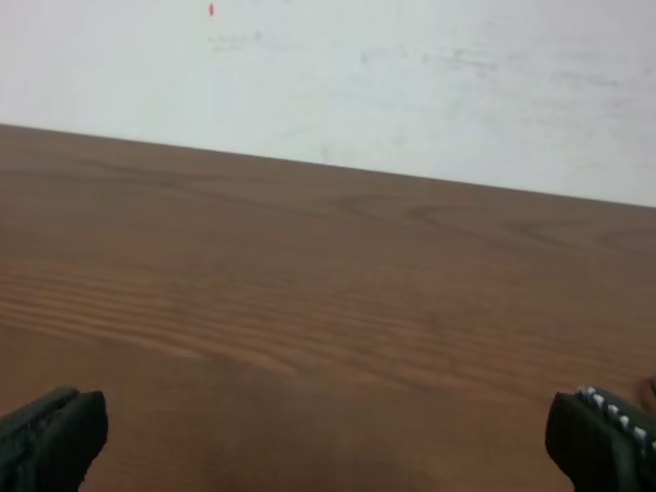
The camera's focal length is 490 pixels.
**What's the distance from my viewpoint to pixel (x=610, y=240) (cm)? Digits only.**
51.3

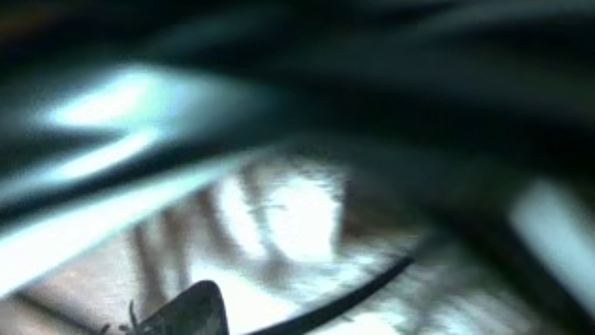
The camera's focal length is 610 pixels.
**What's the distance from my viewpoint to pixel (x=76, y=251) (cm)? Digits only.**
14.7

